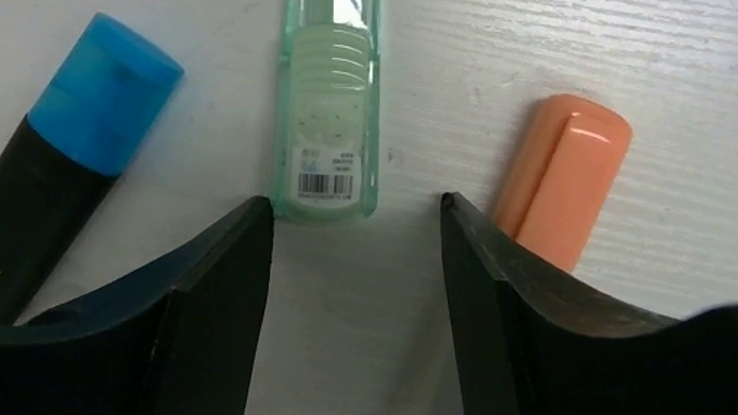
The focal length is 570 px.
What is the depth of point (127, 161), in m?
0.143
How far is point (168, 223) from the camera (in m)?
0.152
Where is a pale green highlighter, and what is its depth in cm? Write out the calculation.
Position in the image: (331, 94)
Opposite edges: (280, 48), (378, 51)
Apparent size = sqrt((378 - 280)^2 + (51 - 48)^2) = 98 px
Real size: about 2.5 cm
Depth = focal length * real size / apparent size = 570 * 2.5 / 98 = 14.5 cm
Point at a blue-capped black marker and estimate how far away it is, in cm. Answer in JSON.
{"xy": [57, 152], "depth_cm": 13.5}
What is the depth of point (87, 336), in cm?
6.0
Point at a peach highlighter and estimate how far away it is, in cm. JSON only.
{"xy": [562, 177], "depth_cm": 13.6}
